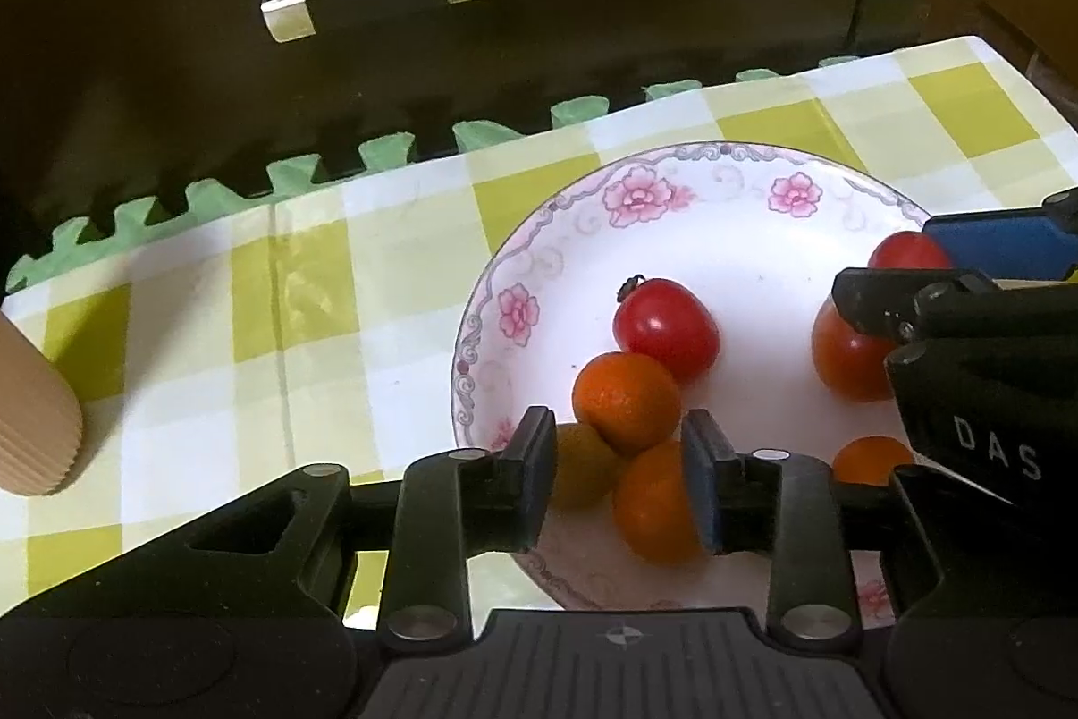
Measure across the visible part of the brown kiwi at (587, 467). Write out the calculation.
Real size: about 2.3 cm
Edges: (584, 509), (591, 428)
Size in the image = sqrt((591 - 584)^2 + (509 - 428)^2) = 81 px
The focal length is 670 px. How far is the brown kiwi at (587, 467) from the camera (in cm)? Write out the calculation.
Depth = focal length * real size / size in the image = 670 * 2.3 / 81 = 19.0 cm
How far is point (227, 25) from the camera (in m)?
0.229
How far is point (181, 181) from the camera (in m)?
0.275
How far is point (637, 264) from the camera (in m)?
0.244
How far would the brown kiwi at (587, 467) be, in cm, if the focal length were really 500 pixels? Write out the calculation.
Depth = focal length * real size / size in the image = 500 * 2.3 / 81 = 14.2 cm
